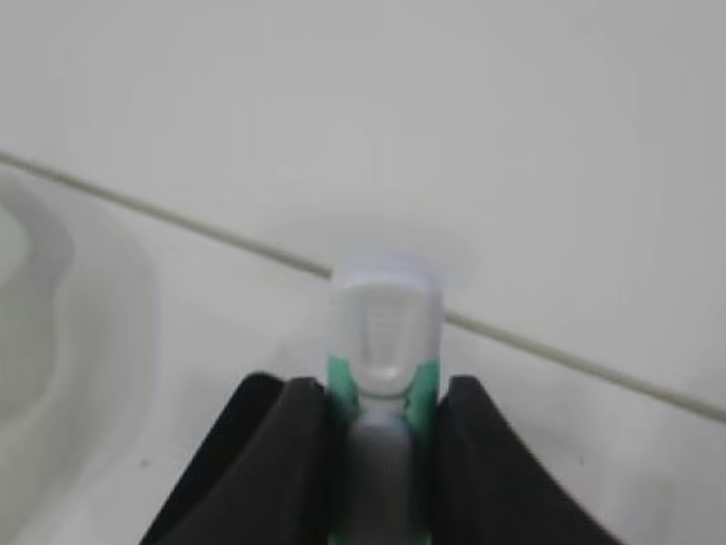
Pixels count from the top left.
Operator: Is it more than 0.67 m from the camera to the point at (102, 279)? Return JSON.
Robot: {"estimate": false}
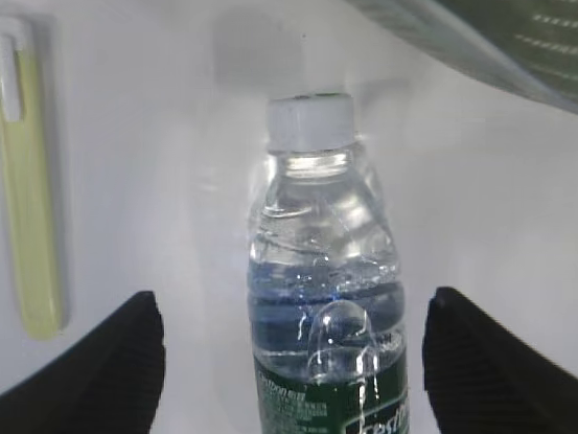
Operator: Is it more than 0.3 m from the camera to the point at (323, 135)? Return JSON.
Robot: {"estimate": false}
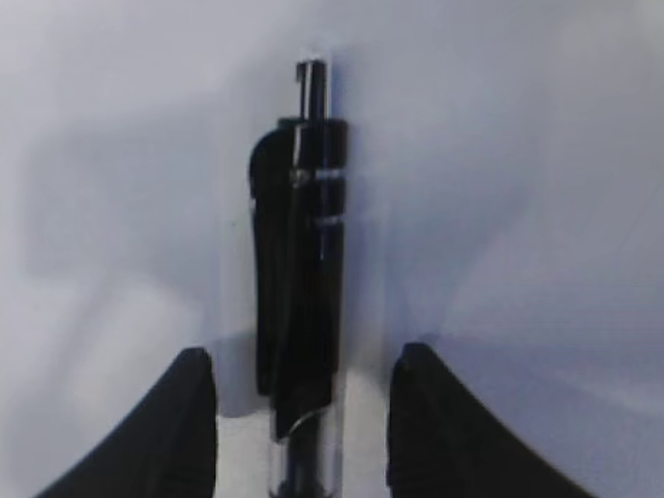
Operator: Is it more than 0.17 m from the camera to the point at (172, 191)? Return JSON.
Robot: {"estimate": false}
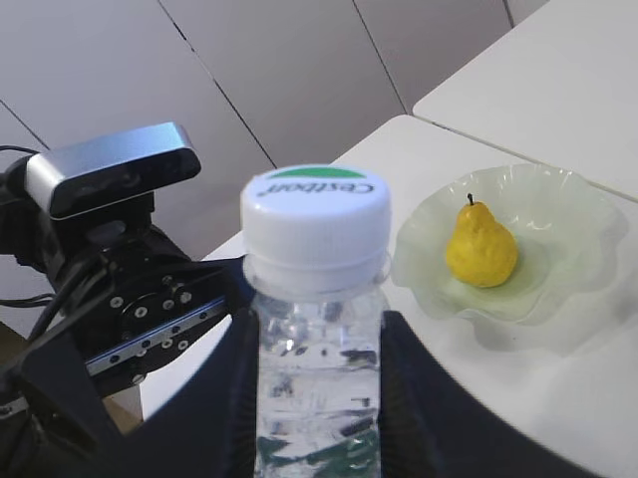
Operator: Is it more than 0.59 m from the camera to the point at (147, 39)? Return JSON.
Robot: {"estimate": true}
